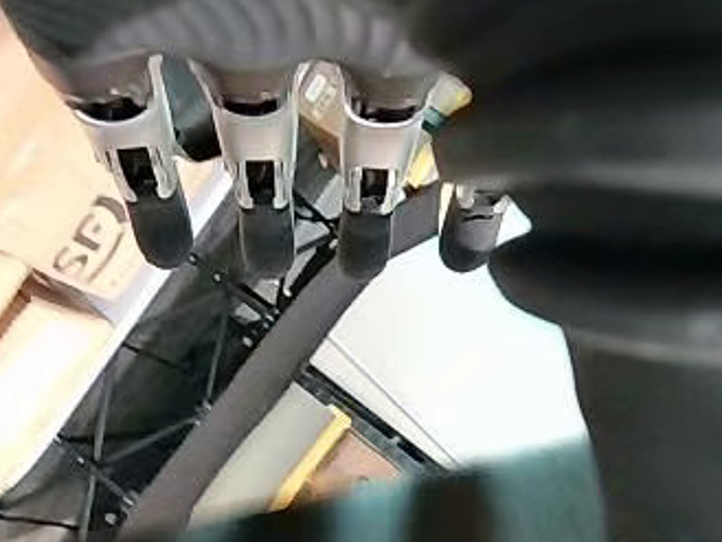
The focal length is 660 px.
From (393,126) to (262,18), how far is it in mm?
61

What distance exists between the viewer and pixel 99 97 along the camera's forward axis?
0.393ft

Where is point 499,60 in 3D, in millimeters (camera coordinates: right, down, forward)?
(13, -19, 66)

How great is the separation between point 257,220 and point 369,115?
0.049 metres

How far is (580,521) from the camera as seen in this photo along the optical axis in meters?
0.158

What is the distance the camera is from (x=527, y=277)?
0.069 metres

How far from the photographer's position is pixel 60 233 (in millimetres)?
673

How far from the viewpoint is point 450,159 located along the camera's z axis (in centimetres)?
7.4

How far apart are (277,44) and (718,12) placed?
0.058 meters

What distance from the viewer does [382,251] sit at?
19.0 cm

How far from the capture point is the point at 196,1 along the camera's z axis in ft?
0.287

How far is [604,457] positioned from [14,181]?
59.7 cm

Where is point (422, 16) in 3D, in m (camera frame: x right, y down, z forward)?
(0.006, -0.025, 0.072)

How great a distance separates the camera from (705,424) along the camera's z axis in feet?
0.192

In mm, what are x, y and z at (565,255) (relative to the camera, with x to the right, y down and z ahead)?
(20, -1, 66)

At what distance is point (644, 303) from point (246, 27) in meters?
0.062

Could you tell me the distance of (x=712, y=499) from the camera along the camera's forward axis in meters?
0.059
